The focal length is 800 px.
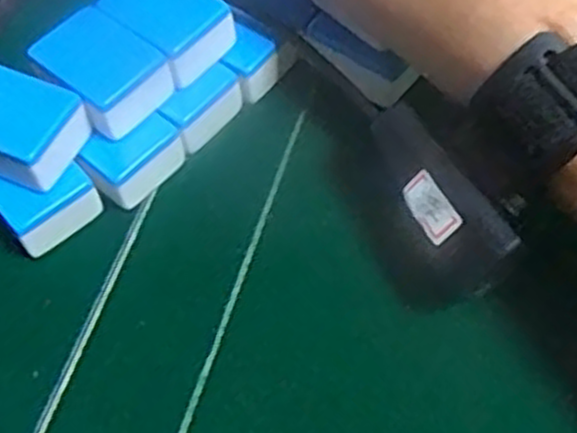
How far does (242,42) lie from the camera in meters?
0.33

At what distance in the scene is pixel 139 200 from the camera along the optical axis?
0.32 metres

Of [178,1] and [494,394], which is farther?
[178,1]

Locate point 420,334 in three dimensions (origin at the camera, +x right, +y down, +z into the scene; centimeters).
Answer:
(4.9, 4.4, 29.7)

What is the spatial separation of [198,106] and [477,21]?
0.397ft

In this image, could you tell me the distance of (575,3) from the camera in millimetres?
241

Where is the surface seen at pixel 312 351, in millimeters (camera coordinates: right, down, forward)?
(9, 49, 295)

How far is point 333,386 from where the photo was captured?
0.944 ft

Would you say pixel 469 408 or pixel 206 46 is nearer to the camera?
pixel 469 408

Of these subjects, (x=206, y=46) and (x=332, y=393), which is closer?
(x=332, y=393)

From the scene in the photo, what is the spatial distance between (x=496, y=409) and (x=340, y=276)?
74 millimetres

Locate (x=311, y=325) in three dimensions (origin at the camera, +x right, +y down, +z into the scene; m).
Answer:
(0.009, 0.041, 0.300)

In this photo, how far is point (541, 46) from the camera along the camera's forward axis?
0.788 feet

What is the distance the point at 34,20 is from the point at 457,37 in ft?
0.70

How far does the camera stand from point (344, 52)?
33.3cm

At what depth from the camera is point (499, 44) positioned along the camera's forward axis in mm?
249

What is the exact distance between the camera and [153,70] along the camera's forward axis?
0.30 meters

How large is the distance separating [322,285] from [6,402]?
12.1 cm

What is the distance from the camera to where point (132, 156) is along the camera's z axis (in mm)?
311

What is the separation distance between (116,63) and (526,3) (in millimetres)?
151
